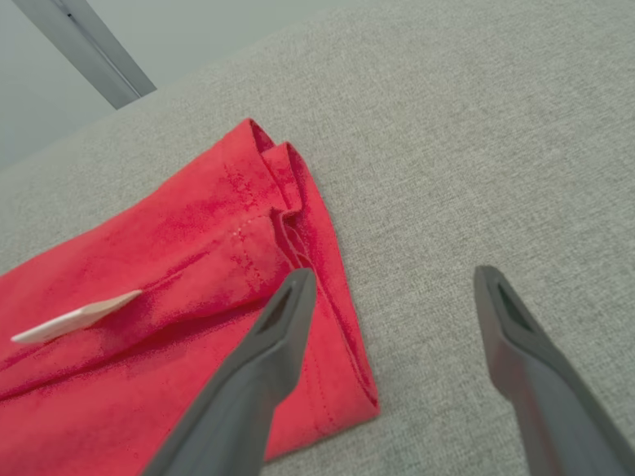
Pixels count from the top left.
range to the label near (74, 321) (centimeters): 17.6
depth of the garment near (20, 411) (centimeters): 17.6
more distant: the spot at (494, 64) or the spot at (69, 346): spot at (494, 64)
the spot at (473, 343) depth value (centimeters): 12.8
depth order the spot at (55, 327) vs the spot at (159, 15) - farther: spot at (159, 15)
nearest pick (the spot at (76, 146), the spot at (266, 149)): spot at (266, 149)
